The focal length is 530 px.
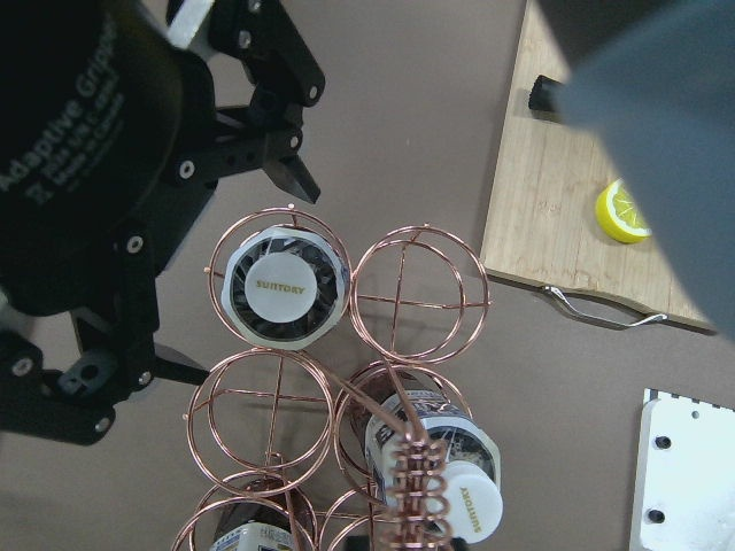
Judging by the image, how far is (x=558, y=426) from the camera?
1.512 feet

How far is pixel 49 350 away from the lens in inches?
17.39

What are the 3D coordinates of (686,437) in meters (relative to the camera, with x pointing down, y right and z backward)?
(0.135, 0.270, -0.452)

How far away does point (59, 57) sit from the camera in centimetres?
8.7

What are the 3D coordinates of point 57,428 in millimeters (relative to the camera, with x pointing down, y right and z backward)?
(44, -92, -158)

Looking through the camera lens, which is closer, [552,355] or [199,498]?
[199,498]

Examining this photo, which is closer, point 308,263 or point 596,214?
point 308,263

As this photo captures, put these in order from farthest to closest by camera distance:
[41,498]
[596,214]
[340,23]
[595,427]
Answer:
[340,23] → [596,214] → [595,427] → [41,498]

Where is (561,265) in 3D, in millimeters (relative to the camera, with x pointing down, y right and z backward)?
(-12, 174, -481)

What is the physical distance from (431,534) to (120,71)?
0.180 metres

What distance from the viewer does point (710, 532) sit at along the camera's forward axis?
43.2 centimetres

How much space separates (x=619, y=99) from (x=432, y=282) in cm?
36.5

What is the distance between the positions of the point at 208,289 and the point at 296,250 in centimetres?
23.5

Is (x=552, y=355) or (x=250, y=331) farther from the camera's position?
(x=552, y=355)

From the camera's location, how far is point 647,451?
1.471 ft

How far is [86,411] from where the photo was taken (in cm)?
16.3

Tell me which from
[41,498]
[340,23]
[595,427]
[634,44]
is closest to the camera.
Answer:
[634,44]

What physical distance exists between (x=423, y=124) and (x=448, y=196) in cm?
7.9

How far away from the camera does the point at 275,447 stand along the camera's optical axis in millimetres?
438

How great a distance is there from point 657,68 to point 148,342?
6.28 inches

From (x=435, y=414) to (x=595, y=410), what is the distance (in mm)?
263

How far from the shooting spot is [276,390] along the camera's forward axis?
440 mm

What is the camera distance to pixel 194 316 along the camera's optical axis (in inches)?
18.07
